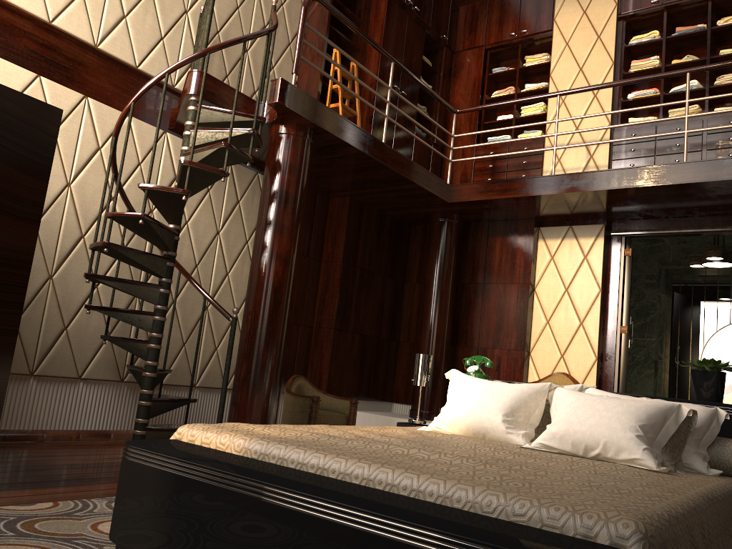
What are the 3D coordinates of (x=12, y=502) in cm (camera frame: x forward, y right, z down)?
(230, -128, 83)

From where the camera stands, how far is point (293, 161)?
4218 millimetres

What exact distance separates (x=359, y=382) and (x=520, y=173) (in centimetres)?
255

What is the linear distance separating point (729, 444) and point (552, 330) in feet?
9.91

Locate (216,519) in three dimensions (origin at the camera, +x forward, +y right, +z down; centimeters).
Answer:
(154, -36, 59)

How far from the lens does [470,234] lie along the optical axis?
619 centimetres

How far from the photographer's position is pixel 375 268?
6116 millimetres

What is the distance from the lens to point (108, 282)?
12.1 feet

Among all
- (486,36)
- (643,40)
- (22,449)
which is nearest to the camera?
(22,449)

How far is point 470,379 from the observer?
113 inches

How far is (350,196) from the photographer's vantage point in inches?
229

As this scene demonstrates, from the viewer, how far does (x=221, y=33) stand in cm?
492

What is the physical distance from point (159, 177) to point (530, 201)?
2968 millimetres

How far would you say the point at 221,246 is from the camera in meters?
4.91

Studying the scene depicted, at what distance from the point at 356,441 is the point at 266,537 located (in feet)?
1.95

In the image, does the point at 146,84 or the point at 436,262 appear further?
the point at 436,262

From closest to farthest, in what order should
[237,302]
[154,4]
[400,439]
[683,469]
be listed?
[400,439], [683,469], [154,4], [237,302]

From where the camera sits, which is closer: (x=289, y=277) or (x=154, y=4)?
(x=289, y=277)

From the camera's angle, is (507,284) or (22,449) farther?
(507,284)

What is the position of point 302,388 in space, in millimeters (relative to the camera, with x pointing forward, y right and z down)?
(4947, -499, 890)

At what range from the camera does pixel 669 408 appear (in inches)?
95.2

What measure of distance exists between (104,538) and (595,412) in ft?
5.85

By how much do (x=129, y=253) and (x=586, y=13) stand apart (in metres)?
4.83
